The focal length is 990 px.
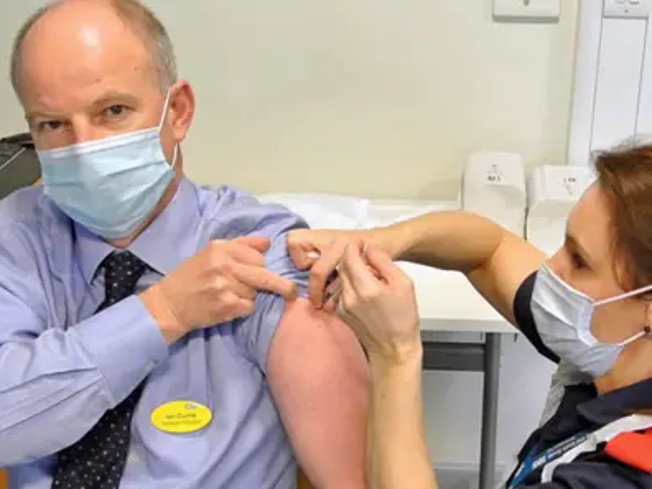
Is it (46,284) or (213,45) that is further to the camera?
(213,45)

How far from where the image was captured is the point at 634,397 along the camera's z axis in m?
1.30

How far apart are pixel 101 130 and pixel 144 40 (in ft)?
0.47

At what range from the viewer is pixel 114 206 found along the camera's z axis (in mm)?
1450

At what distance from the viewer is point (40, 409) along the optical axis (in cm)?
131

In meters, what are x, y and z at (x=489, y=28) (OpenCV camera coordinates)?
(0.42, -0.55, 2.51)

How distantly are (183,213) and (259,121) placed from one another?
119 centimetres

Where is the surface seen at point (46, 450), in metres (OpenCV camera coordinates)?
(-0.37, 0.27, 1.33)

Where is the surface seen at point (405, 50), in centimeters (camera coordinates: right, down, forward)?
(21, -50, 256)

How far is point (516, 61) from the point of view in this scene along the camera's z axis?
100 inches

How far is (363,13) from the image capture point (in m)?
2.54

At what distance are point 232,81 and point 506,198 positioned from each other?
32.2 inches

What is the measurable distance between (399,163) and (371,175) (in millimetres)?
84

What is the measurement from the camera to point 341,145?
268cm

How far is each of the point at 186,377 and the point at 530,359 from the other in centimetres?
160

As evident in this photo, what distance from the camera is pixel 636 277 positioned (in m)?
1.26

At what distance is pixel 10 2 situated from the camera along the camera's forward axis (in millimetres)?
2628

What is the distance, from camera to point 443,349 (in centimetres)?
237

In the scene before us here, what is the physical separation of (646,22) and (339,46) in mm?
772

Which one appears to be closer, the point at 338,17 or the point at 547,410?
the point at 547,410

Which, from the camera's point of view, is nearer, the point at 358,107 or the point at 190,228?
the point at 190,228
